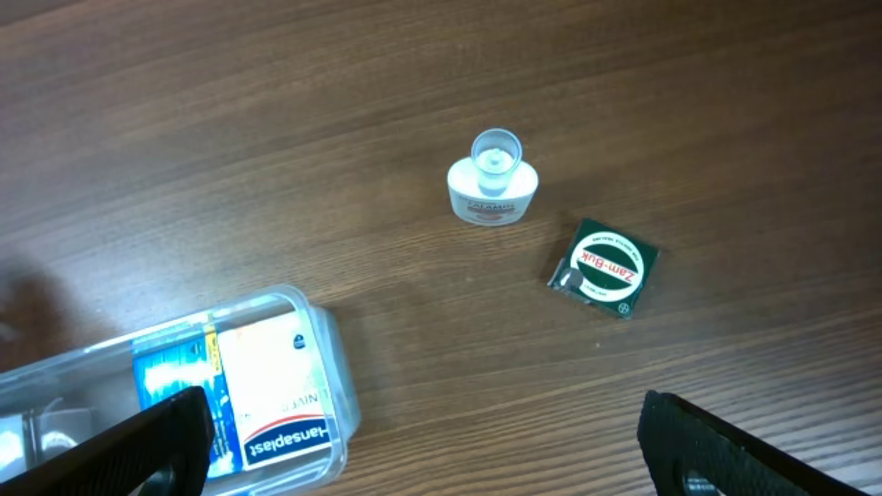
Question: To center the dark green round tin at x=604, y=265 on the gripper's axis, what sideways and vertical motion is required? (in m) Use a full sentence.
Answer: Aligning the claw with the dark green round tin at x=604, y=265 in the tool frame takes 0.132m to the right and 0.091m down.

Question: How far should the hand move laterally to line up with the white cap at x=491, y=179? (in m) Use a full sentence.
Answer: I need to move sideways to line up with the white cap at x=491, y=179, and the move is 0.033m to the right.

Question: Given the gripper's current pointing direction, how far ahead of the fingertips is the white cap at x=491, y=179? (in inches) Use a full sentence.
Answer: Only counting the approach direction, the white cap at x=491, y=179 is forward of the fingertip plane by 8.2in.

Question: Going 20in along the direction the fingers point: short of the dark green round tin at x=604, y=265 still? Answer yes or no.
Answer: No

